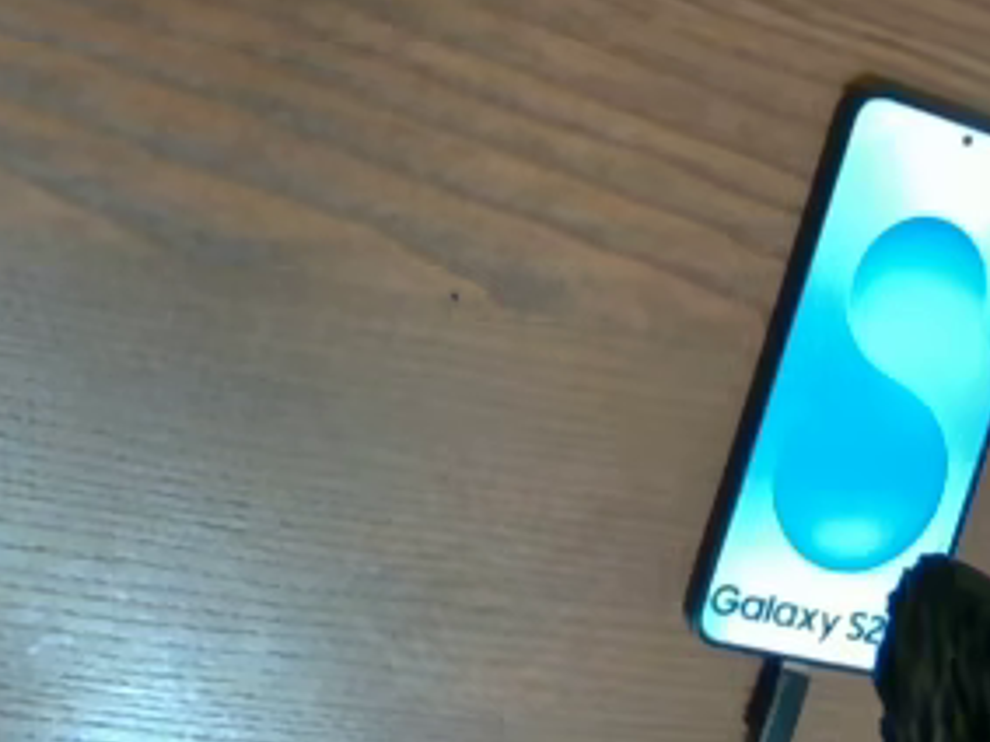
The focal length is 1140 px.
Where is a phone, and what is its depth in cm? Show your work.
Pixel: (939, 187)
Opposite edges: (792, 657), (965, 113)
Apparent span = sqrt((965 - 792)^2 + (657 - 113)^2) = 571 px
True span: about 15.8 cm
Distance from the camera = focal length * true span / apparent span = 1140 * 15.8 / 571 = 31.5 cm
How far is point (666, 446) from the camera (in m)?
0.31
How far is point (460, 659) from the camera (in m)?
0.30
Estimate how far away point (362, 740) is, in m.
0.30
